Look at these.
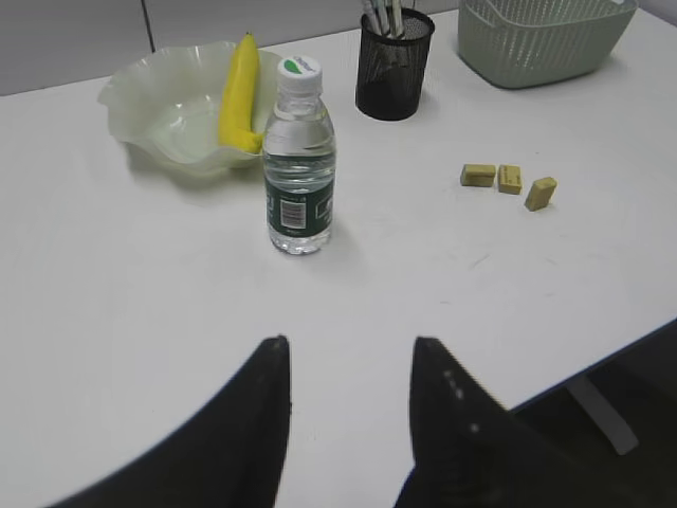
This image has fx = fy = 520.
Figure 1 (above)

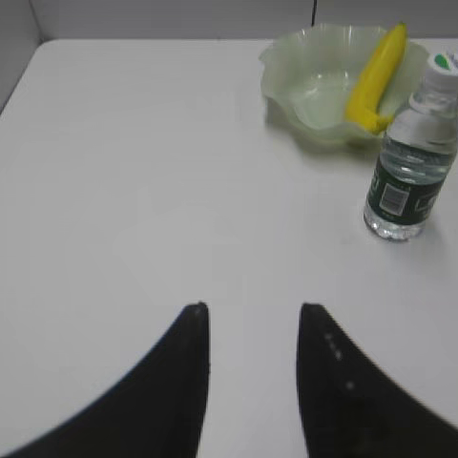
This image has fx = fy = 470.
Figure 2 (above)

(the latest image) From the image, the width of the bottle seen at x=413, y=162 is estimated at 5.8 cm.
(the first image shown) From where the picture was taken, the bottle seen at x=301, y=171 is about 39.7 cm away.
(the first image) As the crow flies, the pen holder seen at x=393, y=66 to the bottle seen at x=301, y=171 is 23.7 cm.
